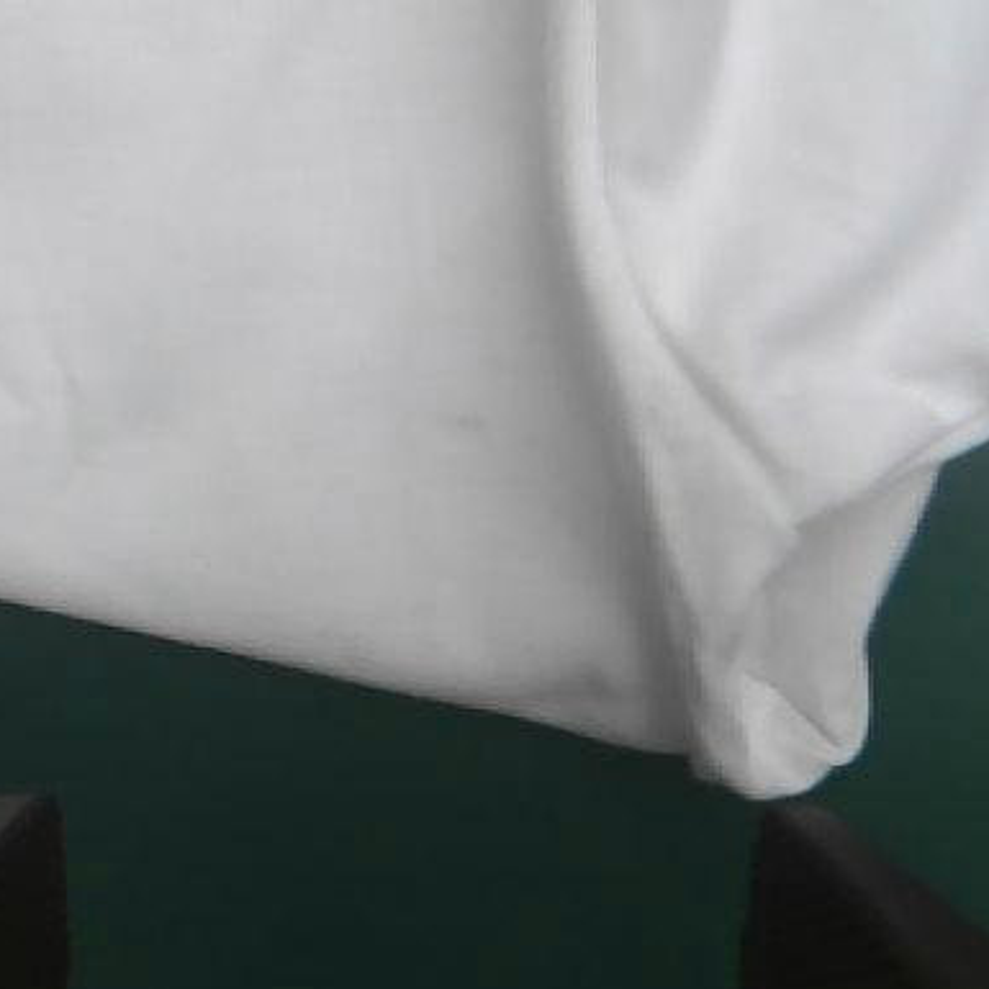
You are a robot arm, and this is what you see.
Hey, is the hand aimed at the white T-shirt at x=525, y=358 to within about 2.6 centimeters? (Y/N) N
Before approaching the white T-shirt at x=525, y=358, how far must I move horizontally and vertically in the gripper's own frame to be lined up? 1.6 centimeters right / 3.9 centimeters up
